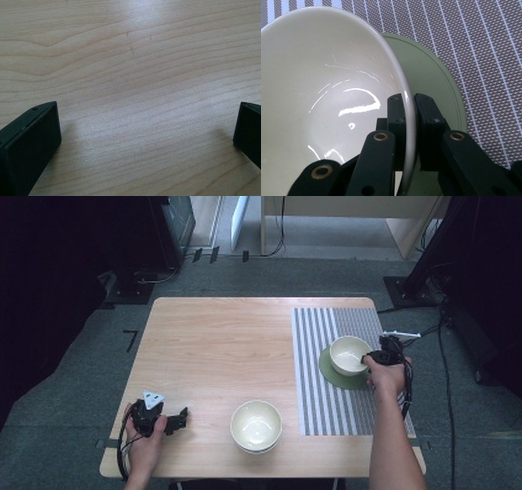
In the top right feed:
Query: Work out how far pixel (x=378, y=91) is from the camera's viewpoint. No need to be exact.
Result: ~6 inches
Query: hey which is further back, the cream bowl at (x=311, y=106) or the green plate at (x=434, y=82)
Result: the cream bowl
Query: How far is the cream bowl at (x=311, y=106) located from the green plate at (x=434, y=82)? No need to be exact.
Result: ~5 inches
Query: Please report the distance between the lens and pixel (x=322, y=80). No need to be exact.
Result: ~7 inches
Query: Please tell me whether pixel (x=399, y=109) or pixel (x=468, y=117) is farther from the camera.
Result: pixel (x=468, y=117)
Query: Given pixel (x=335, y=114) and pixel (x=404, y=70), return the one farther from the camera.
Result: pixel (x=335, y=114)
